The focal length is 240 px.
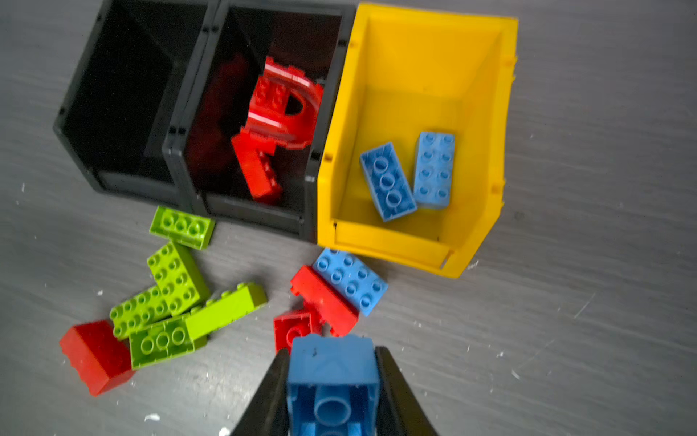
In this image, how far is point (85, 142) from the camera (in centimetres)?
22.9

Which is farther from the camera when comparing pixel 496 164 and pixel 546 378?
pixel 546 378

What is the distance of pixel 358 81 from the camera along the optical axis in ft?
0.67

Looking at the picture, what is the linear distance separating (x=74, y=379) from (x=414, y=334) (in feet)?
1.16

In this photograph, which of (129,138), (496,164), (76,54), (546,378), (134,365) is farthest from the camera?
(76,54)

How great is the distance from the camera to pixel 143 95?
0.27m

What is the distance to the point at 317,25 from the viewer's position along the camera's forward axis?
0.689 feet

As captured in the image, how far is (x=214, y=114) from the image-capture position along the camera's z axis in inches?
8.56

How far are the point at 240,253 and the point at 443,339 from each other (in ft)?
0.69

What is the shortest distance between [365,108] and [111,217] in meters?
0.31

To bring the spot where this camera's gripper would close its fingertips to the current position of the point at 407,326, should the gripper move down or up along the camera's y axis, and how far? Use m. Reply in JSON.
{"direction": "down", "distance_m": 0.041}

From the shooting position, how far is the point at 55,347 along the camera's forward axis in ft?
0.87

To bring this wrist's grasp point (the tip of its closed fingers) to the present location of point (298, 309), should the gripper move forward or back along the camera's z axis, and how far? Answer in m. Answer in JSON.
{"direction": "forward", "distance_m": 0.127}

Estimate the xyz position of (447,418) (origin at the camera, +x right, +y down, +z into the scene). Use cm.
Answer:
(9.6, 15.8, 20.7)

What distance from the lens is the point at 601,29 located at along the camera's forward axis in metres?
0.25

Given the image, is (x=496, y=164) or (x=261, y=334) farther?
(x=261, y=334)

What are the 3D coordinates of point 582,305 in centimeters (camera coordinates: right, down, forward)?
(21.3, 6.9, 20.9)

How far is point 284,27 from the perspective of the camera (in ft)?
0.72

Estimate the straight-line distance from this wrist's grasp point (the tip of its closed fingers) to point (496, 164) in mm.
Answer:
151

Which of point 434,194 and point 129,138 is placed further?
point 129,138

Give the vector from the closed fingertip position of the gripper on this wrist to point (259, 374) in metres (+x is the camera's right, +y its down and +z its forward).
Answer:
(-0.071, 0.087, 0.139)

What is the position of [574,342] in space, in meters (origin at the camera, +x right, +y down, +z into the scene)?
(0.203, 0.097, 0.205)

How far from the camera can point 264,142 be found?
0.746 ft

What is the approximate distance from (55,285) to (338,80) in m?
0.37

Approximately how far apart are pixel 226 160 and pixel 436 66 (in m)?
0.21

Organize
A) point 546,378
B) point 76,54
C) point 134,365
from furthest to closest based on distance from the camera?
point 76,54 > point 134,365 > point 546,378

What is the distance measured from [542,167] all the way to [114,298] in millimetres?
459
